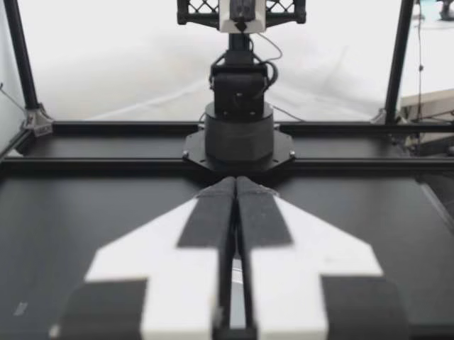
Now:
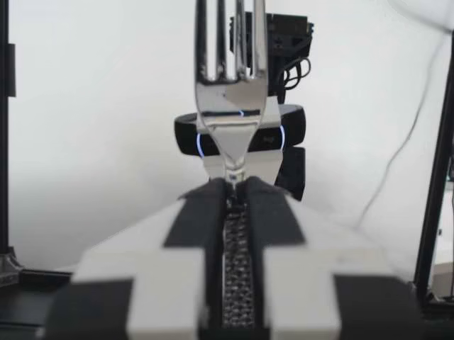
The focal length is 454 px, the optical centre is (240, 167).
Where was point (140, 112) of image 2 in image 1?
out of view
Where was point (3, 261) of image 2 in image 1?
[36, 115]
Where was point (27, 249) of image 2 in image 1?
[53, 105]
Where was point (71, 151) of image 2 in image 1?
[75, 14]
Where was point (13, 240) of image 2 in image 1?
[40, 98]
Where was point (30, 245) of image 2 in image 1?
[56, 101]
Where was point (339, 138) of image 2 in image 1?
out of view
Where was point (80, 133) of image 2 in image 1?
out of view
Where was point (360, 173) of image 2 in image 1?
[337, 14]
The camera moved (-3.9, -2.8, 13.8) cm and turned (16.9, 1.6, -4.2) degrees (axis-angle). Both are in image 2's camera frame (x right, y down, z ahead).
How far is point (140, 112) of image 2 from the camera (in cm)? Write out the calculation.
Same point in image 1: out of view, so can't triangulate
Estimated depth ≈ 81.6 cm
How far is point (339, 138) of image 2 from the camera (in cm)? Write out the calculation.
Same point in image 1: out of view, so can't triangulate
Estimated depth ≈ 83.0 cm
